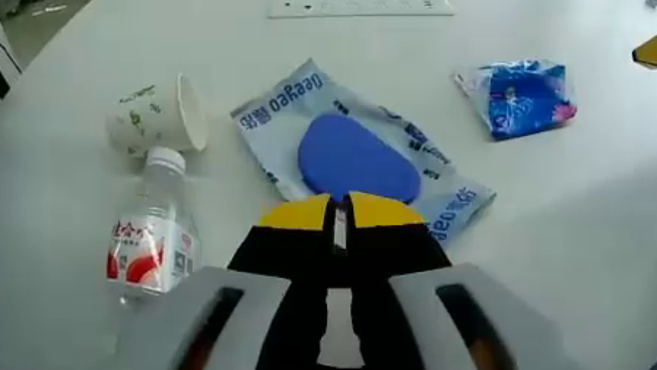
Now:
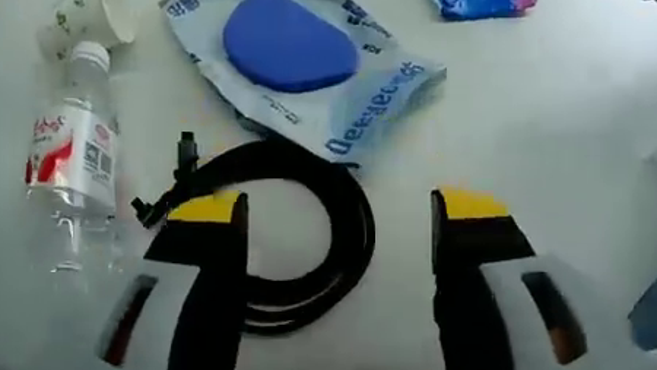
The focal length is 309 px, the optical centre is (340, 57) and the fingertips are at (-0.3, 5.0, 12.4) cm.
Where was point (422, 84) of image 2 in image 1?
[476, 210]
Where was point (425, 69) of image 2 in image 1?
[478, 195]
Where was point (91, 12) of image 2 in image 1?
[167, 118]
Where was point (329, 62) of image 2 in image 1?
[394, 188]
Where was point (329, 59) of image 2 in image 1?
[394, 185]
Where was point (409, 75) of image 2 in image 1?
[464, 201]
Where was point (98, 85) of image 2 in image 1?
[175, 190]
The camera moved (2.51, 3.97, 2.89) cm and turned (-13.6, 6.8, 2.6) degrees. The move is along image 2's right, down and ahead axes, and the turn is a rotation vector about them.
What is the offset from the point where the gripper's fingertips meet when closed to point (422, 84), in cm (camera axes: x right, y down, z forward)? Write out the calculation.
Same point in image 1: (476, 210)
Lens distortion: too large to triangulate
Depth by eye ≈ 18.8 cm
Right of the camera ≈ 5.2 cm
Down from the camera ≈ 1.6 cm
Offset = (right, down, depth) - fingertips = (5.2, 1.6, 18.8) - (-0.3, 5.0, 12.4) = (5.5, -3.4, 6.4) cm
Between the fingers? no
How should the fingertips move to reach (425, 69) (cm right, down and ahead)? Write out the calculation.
Same point in image 1: (478, 195)
Lens distortion: too large to triangulate
Depth by eye ≈ 20.0 cm
Right of the camera ≈ 5.7 cm
Down from the camera ≈ 0.8 cm
Offset = (right, down, depth) - fingertips = (5.7, 0.8, 20.0) - (-0.3, 5.0, 12.4) = (6.0, -4.2, 7.6) cm
Between the fingers? no
